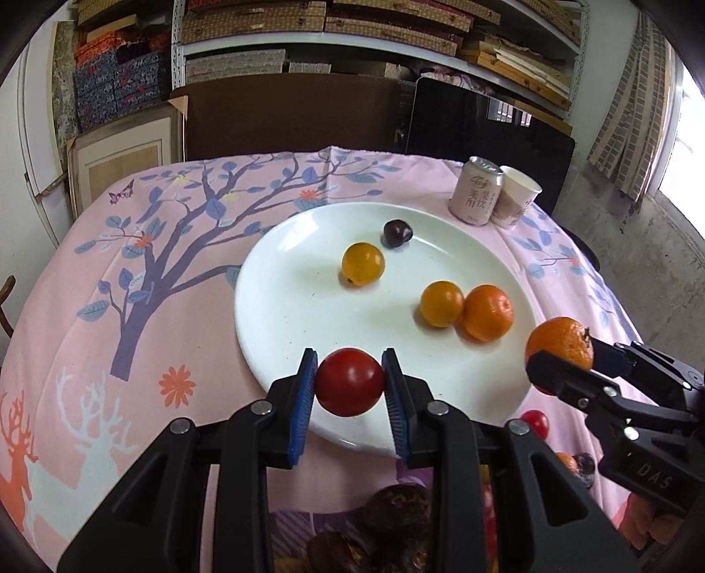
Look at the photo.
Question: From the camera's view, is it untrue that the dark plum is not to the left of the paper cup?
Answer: Yes.

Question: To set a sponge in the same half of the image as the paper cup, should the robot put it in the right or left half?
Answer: Right.

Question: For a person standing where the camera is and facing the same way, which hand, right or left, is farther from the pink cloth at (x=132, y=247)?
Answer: Right.

